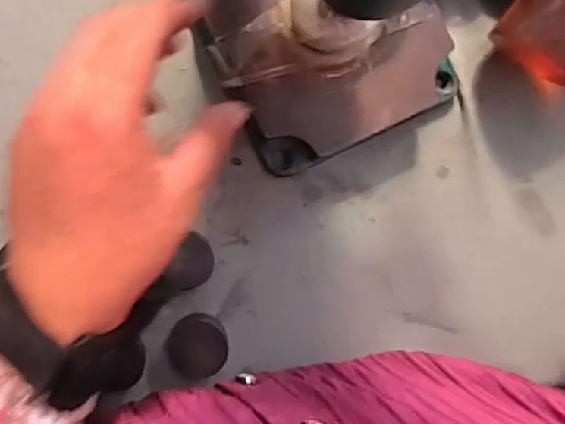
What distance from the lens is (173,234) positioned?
0.784 ft

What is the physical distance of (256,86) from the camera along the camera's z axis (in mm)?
311

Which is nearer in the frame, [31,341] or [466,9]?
[31,341]

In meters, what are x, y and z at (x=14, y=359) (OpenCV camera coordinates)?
(-0.108, 0.060, 0.219)

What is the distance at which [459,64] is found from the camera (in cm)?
35.6

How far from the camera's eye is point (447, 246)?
0.367 m

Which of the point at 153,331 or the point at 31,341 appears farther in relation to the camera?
the point at 153,331

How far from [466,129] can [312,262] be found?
0.116 m

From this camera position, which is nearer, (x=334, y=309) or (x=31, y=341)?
(x=31, y=341)

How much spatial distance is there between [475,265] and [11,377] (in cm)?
26.3

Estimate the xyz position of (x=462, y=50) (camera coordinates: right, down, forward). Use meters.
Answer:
(0.099, -0.096, 0.356)

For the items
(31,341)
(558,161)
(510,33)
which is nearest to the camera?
(31,341)

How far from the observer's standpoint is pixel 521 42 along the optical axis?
324 millimetres

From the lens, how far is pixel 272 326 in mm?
352

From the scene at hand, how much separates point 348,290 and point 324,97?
0.114 meters

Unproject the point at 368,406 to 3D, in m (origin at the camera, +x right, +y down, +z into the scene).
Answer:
(0.033, 0.085, 0.285)

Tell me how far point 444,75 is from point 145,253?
212 millimetres

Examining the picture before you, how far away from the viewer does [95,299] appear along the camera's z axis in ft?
0.734

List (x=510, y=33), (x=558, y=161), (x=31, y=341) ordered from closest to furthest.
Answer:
(x=31, y=341) < (x=510, y=33) < (x=558, y=161)

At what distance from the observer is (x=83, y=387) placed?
0.773ft

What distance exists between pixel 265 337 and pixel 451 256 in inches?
4.58

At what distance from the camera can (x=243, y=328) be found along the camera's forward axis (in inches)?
13.84
